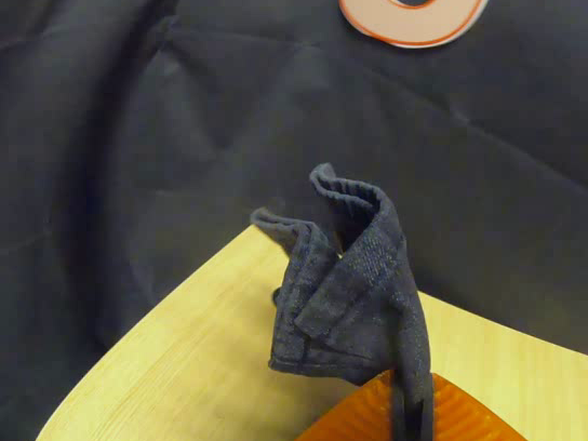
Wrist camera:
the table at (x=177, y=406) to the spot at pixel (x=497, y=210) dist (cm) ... 51.8
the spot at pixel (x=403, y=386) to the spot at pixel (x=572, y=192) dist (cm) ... 42.8
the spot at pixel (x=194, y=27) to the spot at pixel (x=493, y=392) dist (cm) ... 84.8
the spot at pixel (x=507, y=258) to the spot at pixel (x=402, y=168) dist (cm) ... 23.4
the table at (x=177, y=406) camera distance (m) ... 0.327
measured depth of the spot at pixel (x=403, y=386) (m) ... 0.109
